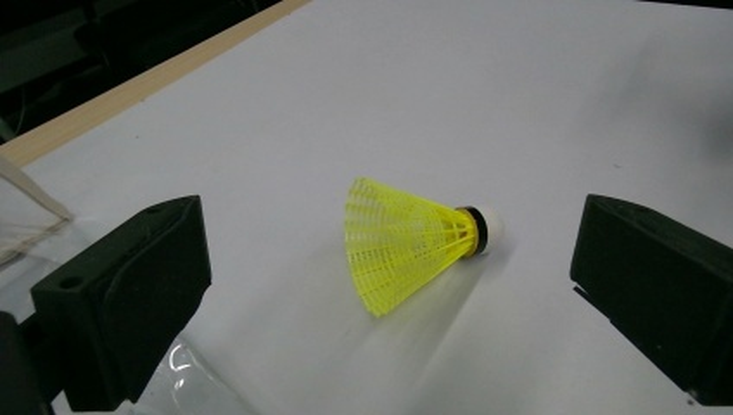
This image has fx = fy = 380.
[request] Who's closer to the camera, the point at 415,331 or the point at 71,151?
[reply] The point at 415,331
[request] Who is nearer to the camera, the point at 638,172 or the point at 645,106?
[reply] The point at 638,172
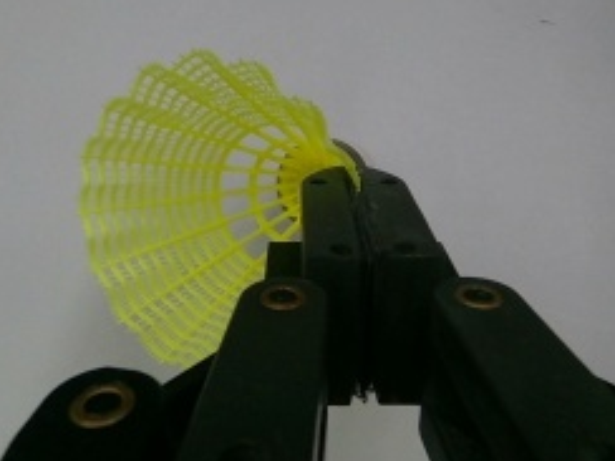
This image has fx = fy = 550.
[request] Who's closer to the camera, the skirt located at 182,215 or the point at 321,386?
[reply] The point at 321,386
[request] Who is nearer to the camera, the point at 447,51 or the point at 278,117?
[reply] The point at 278,117
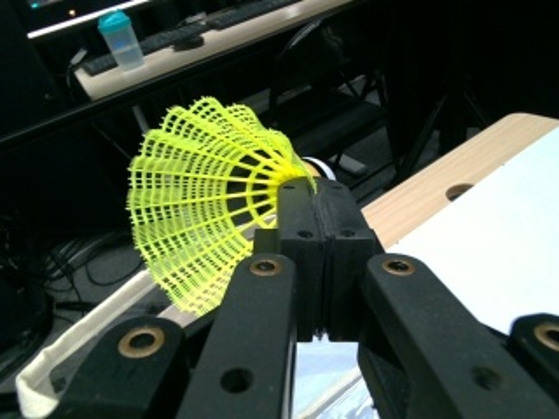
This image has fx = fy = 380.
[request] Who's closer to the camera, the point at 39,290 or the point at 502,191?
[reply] The point at 502,191
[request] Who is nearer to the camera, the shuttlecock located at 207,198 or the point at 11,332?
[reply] The shuttlecock located at 207,198
